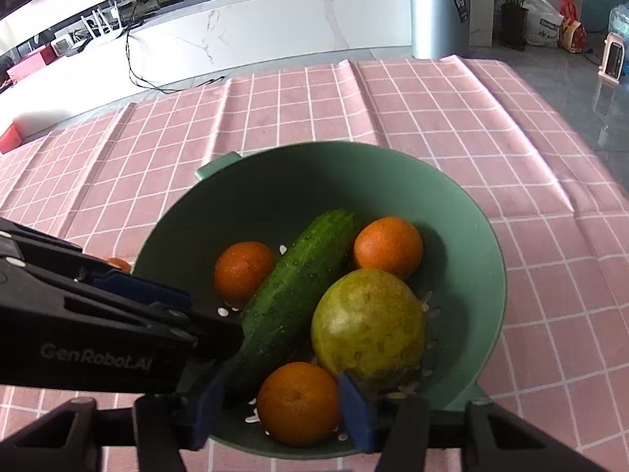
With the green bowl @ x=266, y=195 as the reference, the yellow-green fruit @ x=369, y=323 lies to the right in the picture.
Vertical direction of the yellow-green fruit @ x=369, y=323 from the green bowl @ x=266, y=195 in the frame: down
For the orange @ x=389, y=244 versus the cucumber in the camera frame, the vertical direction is up.
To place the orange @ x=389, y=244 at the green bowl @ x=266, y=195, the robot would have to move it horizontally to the left in the image.
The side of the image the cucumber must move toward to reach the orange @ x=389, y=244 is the right.
